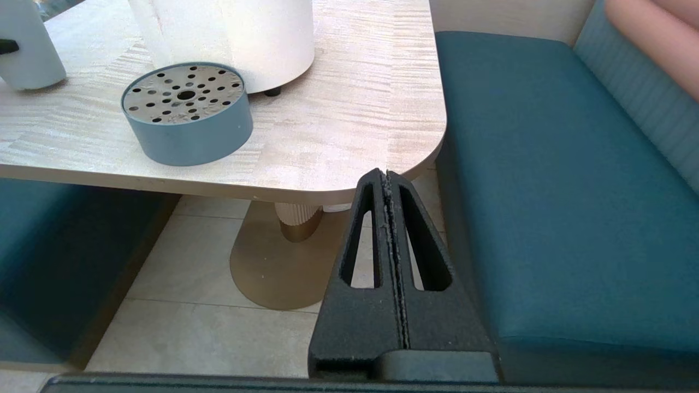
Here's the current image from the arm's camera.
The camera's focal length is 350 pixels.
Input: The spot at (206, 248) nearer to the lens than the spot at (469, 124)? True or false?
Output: False
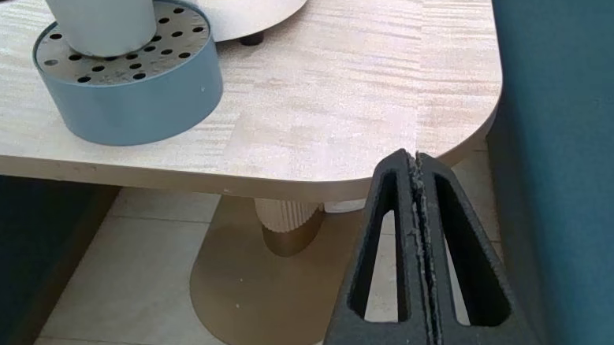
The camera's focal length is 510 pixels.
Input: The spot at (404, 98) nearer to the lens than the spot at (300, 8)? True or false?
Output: True
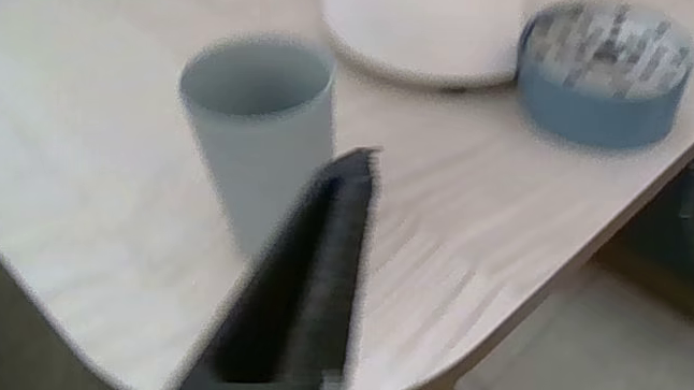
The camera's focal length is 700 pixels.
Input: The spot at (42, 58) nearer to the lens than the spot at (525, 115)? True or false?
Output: False
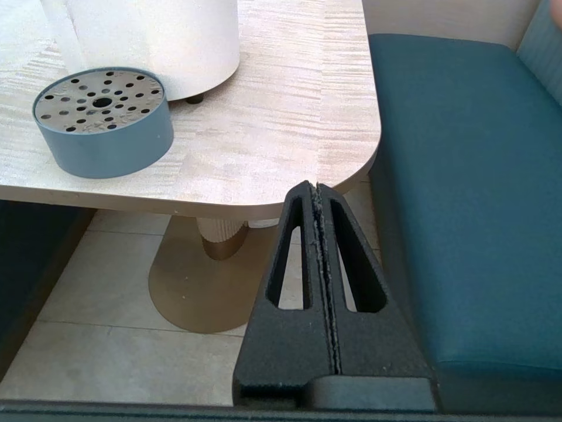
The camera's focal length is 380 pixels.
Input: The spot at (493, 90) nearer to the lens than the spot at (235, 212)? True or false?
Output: False
